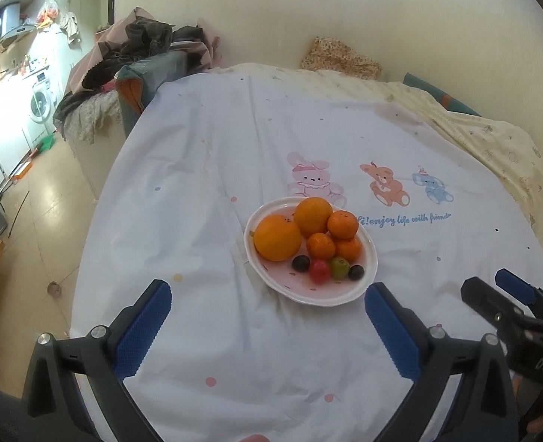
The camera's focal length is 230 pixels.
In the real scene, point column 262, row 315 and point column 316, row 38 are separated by 67 inches, point to point.
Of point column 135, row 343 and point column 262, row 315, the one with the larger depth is point column 262, row 315.
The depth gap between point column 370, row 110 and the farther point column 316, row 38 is 17 inches.
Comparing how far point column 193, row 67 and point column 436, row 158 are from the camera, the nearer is point column 436, row 158.
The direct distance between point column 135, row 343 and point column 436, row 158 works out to 33 inches.
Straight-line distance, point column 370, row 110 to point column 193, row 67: 29 inches.
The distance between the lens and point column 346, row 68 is 53 inches.
